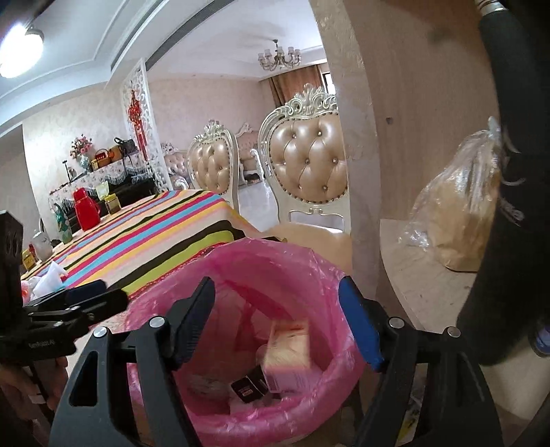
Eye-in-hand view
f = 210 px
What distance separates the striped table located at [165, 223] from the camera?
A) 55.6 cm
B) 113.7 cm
A
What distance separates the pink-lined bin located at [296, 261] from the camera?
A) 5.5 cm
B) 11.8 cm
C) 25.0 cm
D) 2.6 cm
C
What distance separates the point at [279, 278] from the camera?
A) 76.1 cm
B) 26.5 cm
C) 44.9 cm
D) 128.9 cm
B
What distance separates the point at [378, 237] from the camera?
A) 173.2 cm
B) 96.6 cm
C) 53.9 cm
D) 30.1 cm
D
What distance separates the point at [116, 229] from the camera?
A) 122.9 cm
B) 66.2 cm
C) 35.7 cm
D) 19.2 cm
B
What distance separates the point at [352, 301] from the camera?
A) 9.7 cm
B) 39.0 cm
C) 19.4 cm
A
